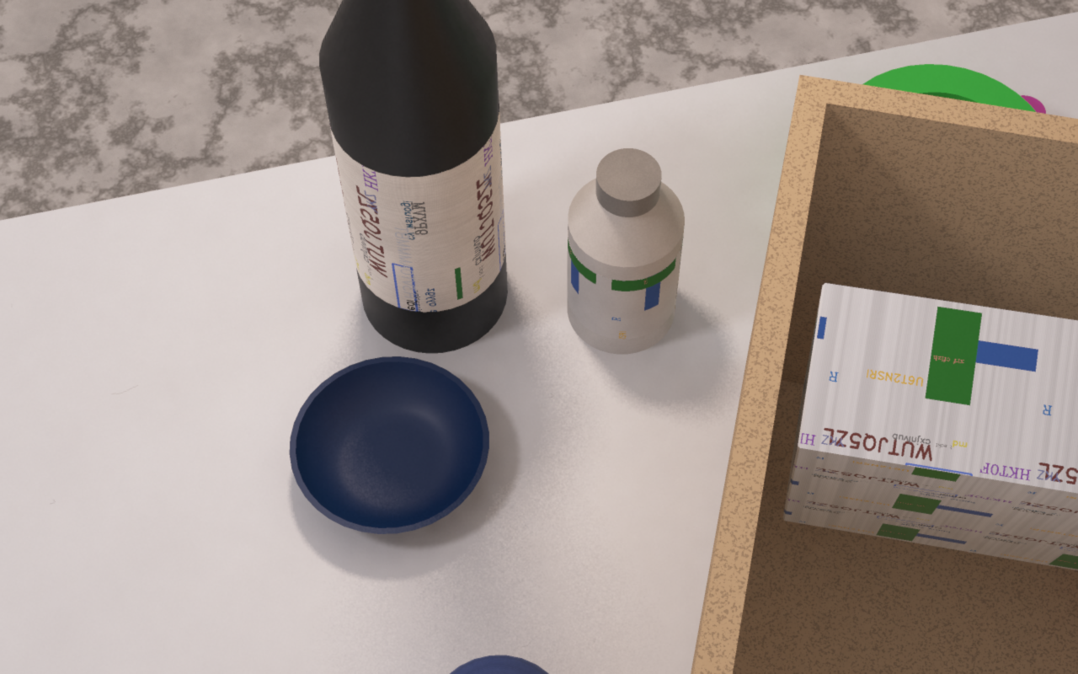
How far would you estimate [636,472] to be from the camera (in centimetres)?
83.3

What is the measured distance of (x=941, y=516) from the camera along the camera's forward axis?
0.679m

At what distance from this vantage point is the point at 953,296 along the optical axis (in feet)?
2.502

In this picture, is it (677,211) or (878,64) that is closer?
(677,211)

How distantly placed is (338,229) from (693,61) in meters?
1.282

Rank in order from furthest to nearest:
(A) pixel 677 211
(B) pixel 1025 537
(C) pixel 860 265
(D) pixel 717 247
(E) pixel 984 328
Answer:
(D) pixel 717 247, (A) pixel 677 211, (C) pixel 860 265, (B) pixel 1025 537, (E) pixel 984 328

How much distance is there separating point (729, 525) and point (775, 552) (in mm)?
238

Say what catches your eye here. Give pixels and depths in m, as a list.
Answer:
- bottle [624,254]: 0.797 m

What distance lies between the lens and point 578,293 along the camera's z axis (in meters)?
0.840

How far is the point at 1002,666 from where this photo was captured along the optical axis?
2.549 feet

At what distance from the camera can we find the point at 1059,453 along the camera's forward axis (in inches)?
23.34

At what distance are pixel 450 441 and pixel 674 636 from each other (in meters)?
0.145

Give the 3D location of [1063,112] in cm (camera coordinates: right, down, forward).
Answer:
(29.0, -12.4, 94.5)

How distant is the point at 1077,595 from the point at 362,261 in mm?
371

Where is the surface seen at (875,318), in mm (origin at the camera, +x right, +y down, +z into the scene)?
(120, -6, 612)

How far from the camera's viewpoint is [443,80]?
703mm

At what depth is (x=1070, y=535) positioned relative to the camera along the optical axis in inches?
26.26
